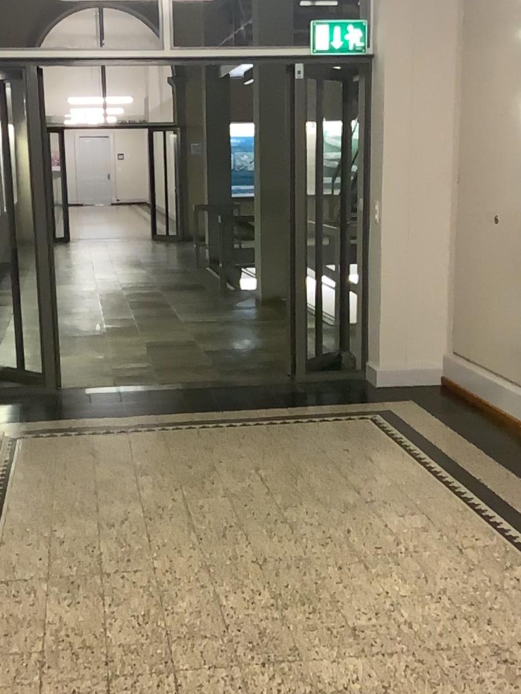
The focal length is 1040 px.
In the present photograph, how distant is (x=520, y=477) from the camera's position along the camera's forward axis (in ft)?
16.4

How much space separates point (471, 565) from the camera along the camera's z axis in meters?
3.92

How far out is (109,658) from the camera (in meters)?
3.18

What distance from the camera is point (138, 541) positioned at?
4.15m

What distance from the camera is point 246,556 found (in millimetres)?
4019

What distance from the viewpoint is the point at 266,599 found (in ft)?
11.9

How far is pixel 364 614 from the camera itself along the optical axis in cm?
350
